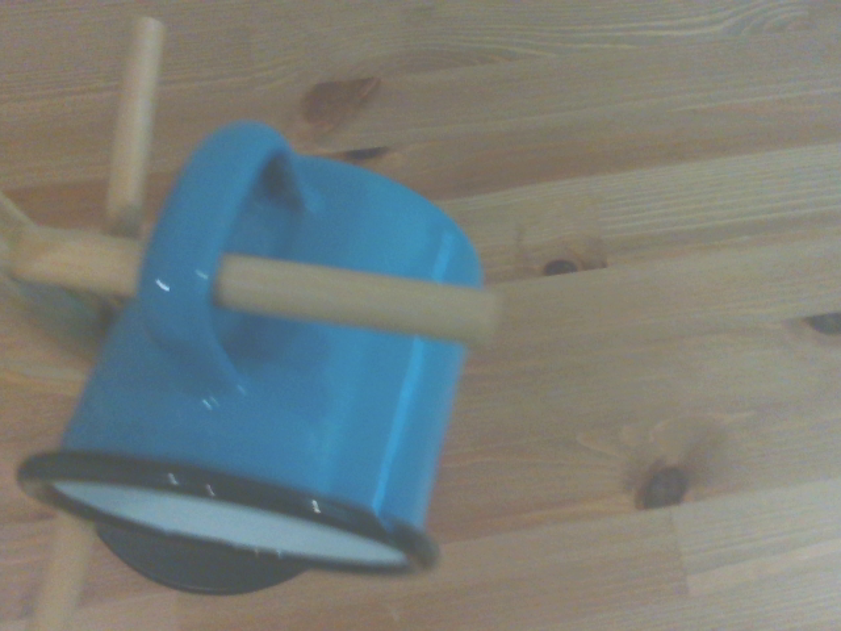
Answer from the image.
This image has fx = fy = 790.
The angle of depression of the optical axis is 74 deg.
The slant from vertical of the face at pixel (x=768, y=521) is 90 deg.
